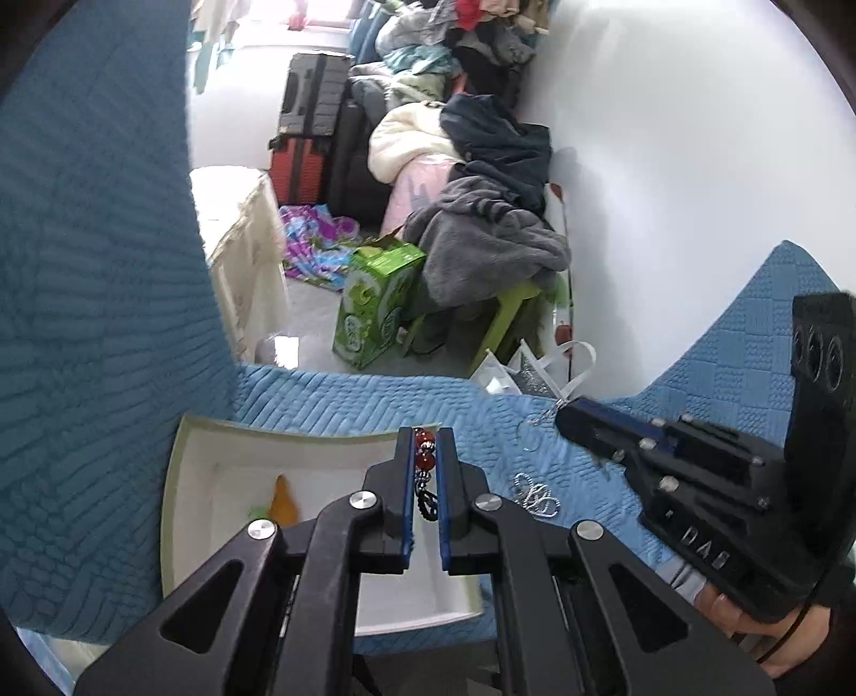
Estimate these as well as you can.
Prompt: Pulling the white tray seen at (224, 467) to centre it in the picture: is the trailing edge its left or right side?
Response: left

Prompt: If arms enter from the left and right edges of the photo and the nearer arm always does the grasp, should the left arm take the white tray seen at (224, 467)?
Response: yes

